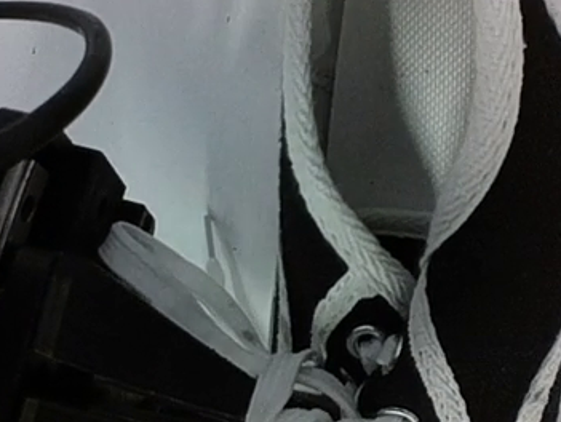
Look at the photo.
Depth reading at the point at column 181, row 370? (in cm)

Approximately 10.6 centimeters.

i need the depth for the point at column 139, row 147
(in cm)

Approximately 24.3 centimeters.

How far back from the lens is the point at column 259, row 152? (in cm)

Approximately 20.0 centimeters.

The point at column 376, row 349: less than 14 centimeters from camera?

Yes.

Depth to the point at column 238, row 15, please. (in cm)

Approximately 19.8 centimeters.

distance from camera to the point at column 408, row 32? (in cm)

Approximately 12.5 centimeters.

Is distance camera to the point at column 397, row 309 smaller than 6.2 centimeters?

No.

